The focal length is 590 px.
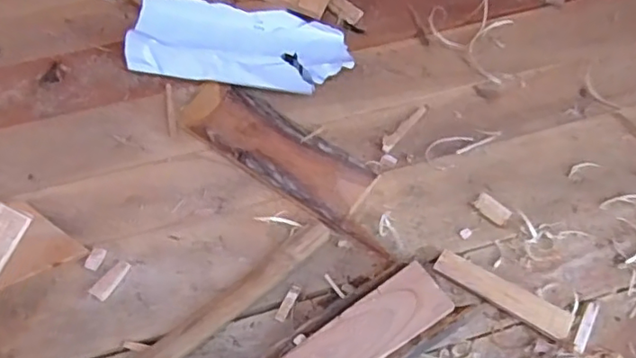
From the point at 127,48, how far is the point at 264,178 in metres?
0.233

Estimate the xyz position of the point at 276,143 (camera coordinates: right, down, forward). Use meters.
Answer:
(-0.047, -0.039, 0.692)

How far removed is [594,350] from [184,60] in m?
0.568

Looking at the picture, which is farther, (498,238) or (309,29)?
(309,29)

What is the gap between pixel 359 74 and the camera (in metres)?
0.757

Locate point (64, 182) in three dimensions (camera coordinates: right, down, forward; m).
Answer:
(-0.296, 0.006, 0.702)

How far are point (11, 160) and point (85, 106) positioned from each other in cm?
10.5

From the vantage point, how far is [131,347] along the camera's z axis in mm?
595

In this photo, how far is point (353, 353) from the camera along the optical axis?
52.9cm

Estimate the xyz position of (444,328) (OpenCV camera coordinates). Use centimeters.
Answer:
(12.1, 14.3, 54.3)

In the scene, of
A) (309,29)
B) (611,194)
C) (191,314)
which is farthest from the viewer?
(309,29)

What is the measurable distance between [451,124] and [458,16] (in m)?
0.161

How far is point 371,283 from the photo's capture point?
1.873ft

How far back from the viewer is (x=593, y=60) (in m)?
0.765

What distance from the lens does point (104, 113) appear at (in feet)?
2.399

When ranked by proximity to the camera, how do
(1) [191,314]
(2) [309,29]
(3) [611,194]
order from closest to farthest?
1. (1) [191,314]
2. (3) [611,194]
3. (2) [309,29]

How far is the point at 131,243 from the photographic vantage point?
0.651 metres

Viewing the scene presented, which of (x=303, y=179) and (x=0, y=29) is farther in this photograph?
(x=0, y=29)

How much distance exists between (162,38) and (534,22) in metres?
0.482

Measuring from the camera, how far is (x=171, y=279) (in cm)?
63.2

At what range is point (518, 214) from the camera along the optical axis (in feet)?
2.134

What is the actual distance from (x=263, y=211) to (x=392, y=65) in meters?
0.260

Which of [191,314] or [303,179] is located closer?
[191,314]
